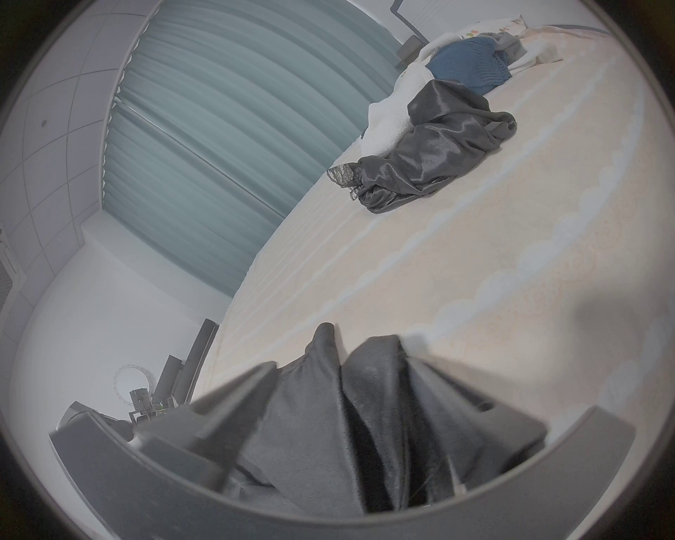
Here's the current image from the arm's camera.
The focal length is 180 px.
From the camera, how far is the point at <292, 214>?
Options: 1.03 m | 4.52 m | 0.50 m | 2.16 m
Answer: 1.03 m
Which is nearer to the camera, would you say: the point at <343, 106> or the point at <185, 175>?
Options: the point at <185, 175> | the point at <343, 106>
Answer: the point at <343, 106>
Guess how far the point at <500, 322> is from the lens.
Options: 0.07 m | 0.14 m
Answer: 0.07 m
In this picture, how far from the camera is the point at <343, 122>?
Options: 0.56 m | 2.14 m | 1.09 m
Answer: 1.09 m
